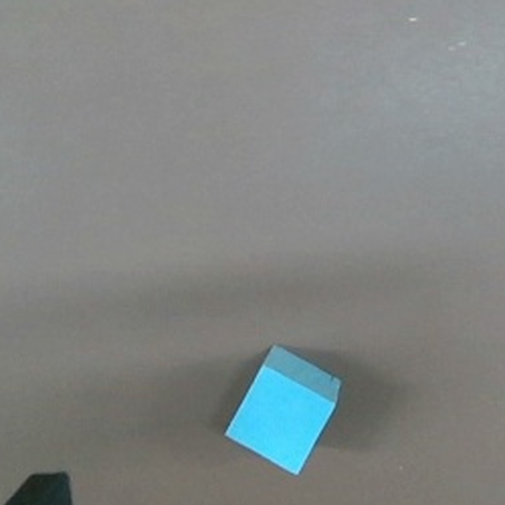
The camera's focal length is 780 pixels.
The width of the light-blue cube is 58 mm.
